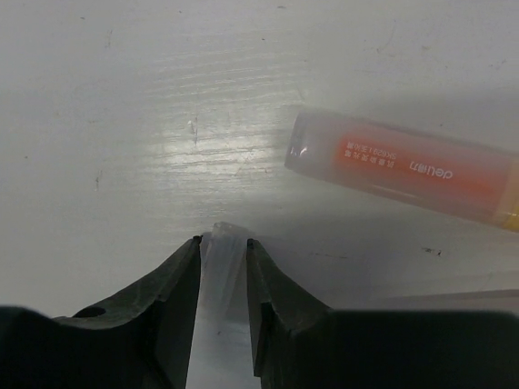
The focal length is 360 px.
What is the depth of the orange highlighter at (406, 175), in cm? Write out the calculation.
Actual span ≈ 2.6 cm
Edge pixels: (400, 200), (418, 132)
Span in pixels = √((418 − 400)² + (200 − 132)²) = 70 px
Distance from the camera = focal length × actual span / span in pixels = 360 × 2.6 / 70 = 13.4 cm
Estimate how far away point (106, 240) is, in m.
0.160
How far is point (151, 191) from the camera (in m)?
0.153
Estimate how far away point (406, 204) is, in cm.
13.5
